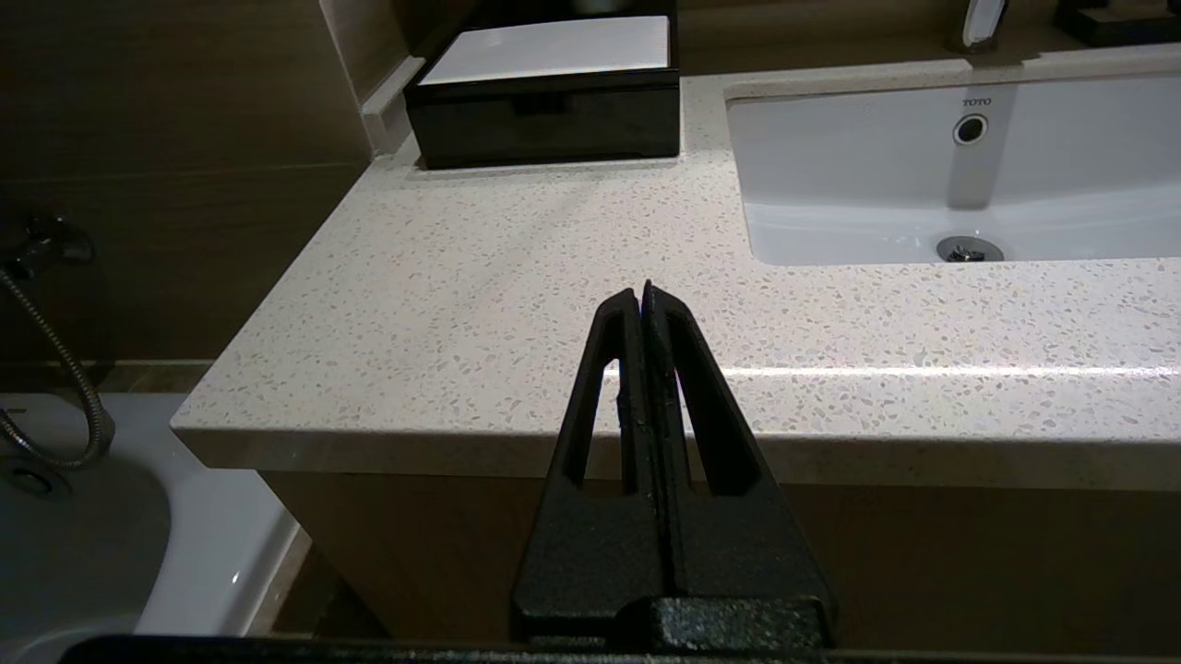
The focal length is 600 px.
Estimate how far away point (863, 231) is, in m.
0.620
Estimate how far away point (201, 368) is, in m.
0.751
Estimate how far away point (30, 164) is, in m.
0.579
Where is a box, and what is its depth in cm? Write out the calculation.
Position in the image: (545, 115)
Edge pixels: (406, 87), (678, 74)
Size in pixels = sqrt((678 - 406)**2 + (87 - 74)**2) = 272 px
True size ~ 20.8 cm
Distance from the camera = focal length * true size / size in pixels = 600 * 20.8 / 272 = 45.9 cm
